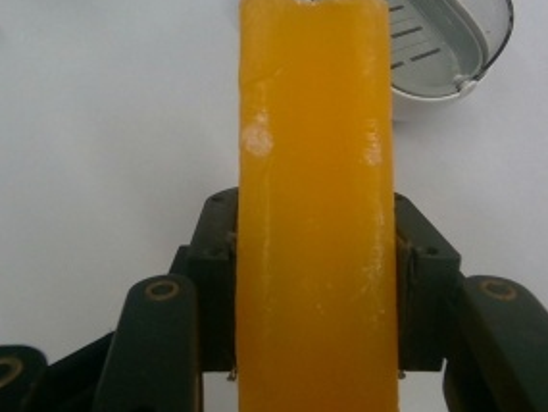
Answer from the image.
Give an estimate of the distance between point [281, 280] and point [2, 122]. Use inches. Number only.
8.8

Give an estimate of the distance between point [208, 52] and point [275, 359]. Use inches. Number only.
8.4

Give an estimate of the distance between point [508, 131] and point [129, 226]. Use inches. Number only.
8.6

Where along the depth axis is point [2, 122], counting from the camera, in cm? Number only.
22.9

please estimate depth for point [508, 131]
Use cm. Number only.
24.2

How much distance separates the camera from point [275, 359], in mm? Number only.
76

